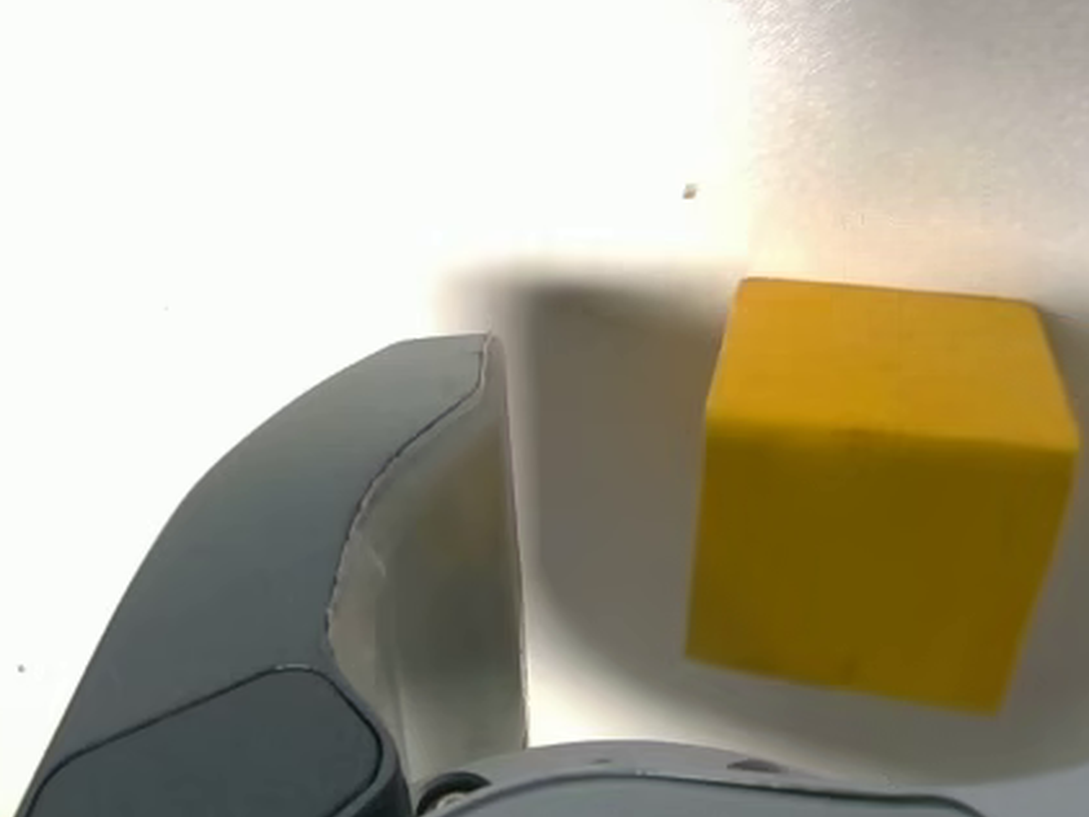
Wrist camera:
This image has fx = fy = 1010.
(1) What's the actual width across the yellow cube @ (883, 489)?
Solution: 3.9 cm
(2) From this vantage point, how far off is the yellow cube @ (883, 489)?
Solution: The depth is 11.4 cm.
